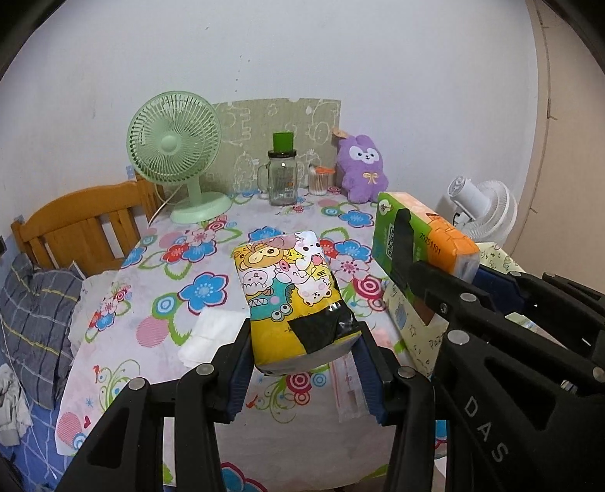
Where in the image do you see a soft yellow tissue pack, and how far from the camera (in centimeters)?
[292,299], 11.1 centimeters

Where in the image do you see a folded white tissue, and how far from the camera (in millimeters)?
(212, 338), 249 millimeters

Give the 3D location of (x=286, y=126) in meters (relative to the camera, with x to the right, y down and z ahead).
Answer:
(-0.048, -0.355, 0.641)

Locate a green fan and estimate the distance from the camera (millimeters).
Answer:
(177, 148), 411 millimeters

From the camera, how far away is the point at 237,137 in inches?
24.92

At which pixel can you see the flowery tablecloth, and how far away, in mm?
[166, 287], 353 mm

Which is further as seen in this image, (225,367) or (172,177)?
(172,177)

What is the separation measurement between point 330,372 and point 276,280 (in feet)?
0.59

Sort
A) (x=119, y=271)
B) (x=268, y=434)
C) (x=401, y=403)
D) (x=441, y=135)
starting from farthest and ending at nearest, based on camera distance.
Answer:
(x=441, y=135)
(x=119, y=271)
(x=268, y=434)
(x=401, y=403)

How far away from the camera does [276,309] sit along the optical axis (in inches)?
4.20

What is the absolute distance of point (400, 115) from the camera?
25.83 inches

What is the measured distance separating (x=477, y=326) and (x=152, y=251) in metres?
0.55

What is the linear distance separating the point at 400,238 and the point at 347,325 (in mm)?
61

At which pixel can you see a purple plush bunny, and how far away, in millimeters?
(363,167), 618 millimeters

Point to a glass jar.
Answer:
(283, 179)

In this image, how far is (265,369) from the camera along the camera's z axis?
96 mm

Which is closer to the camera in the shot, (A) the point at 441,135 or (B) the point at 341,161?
(B) the point at 341,161

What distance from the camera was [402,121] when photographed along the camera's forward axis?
667 mm

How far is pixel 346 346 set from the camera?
0.10 meters

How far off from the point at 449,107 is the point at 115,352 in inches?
43.89

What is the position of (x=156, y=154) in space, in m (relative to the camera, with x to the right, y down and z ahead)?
(-0.303, -0.197, 0.405)

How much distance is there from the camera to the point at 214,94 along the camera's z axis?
54.8 centimetres

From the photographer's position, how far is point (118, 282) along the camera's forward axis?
361 mm
